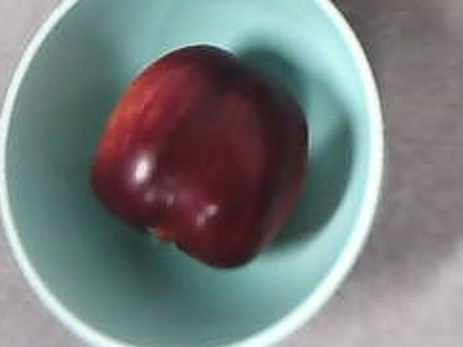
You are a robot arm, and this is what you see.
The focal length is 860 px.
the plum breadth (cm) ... 6.2
